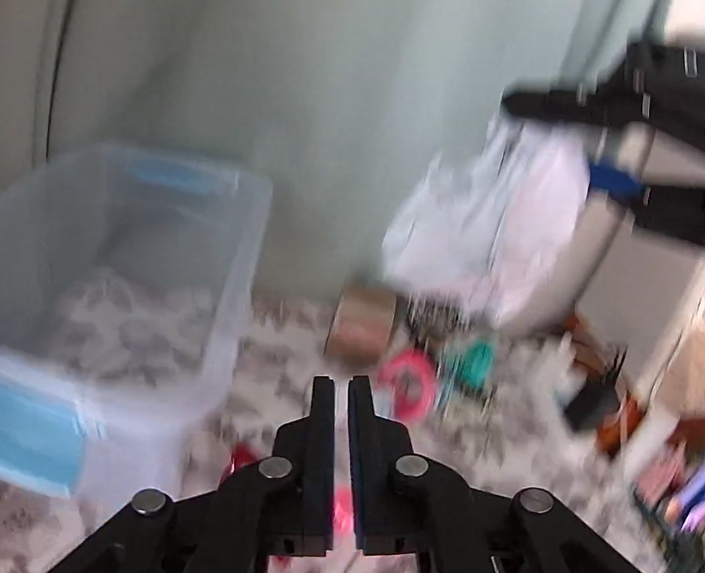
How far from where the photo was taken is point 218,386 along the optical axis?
0.551ft

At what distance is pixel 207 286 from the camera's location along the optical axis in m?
0.422

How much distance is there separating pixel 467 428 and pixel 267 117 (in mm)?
382

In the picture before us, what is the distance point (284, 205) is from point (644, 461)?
53.6 centimetres

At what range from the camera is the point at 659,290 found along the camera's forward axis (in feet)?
1.269

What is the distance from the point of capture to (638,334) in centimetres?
41.0

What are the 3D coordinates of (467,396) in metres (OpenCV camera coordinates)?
(0.127, 0.121, 0.418)

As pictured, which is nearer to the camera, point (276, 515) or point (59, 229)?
point (276, 515)

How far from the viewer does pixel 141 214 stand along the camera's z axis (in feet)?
1.250

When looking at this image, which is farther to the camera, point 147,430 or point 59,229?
point 59,229

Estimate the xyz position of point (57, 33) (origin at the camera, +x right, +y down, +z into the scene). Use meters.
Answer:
(-0.246, -0.214, 0.219)

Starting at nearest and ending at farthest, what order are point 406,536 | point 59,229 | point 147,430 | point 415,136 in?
1. point 406,536
2. point 147,430
3. point 59,229
4. point 415,136

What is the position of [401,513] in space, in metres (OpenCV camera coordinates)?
(0.010, 0.045, 0.071)

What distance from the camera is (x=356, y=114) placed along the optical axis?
38.2 cm

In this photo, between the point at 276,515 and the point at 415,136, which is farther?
the point at 415,136

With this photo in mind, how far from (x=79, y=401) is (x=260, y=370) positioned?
0.239 meters

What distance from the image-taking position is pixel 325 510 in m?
0.071

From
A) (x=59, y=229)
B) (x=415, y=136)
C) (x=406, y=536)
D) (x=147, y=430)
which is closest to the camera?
(x=406, y=536)

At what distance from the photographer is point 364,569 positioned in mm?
237

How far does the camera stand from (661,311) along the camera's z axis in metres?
0.376

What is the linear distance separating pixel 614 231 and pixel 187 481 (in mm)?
573

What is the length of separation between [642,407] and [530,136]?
0.408m

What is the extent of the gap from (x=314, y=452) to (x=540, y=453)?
1.307 ft
